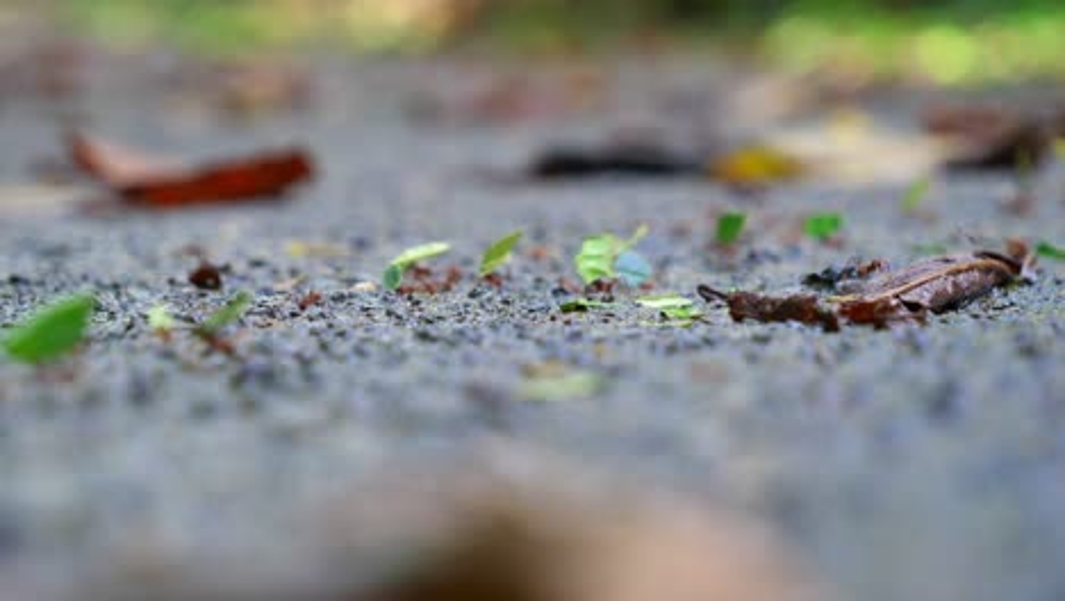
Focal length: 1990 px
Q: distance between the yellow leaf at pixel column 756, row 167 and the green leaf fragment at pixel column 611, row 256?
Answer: 27 cm
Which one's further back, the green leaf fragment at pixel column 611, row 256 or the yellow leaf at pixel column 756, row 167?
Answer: the yellow leaf
